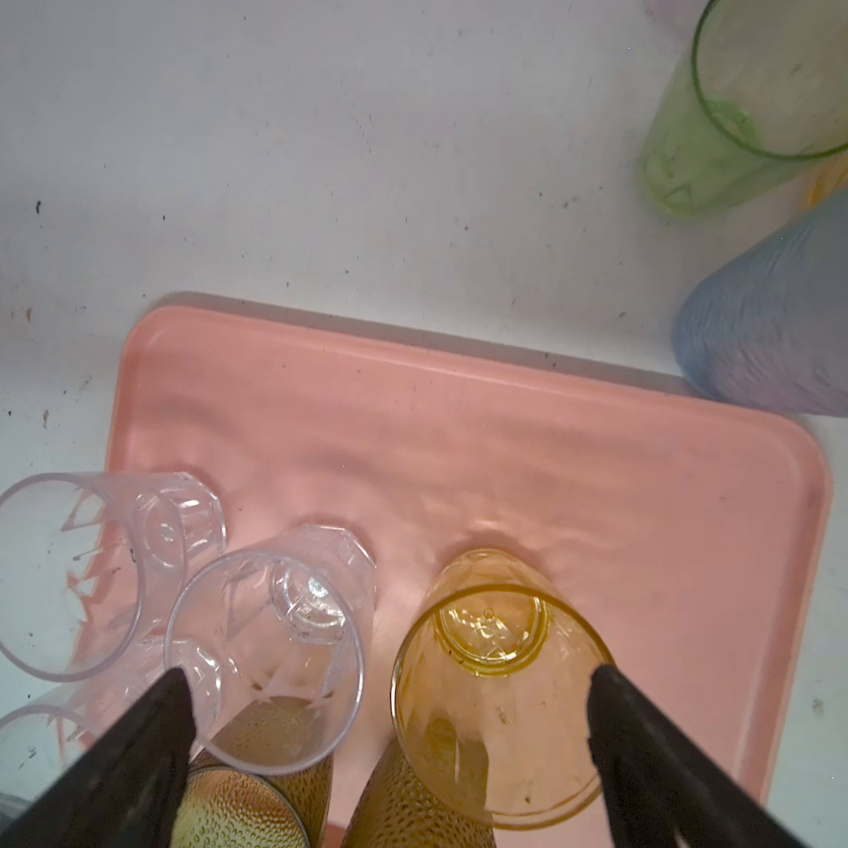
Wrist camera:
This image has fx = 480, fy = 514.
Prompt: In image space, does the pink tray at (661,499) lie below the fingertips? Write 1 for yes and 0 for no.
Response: 0

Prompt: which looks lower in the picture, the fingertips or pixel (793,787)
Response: pixel (793,787)

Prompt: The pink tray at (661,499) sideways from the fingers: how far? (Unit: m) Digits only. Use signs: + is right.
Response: 0.144

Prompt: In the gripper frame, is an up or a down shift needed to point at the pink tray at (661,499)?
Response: down

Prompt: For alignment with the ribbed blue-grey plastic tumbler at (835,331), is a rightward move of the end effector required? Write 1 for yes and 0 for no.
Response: 1

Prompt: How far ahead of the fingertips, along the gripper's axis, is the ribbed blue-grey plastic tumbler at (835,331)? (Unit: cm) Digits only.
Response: 6.8

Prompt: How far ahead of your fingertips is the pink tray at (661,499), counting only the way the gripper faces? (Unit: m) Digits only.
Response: 0.146

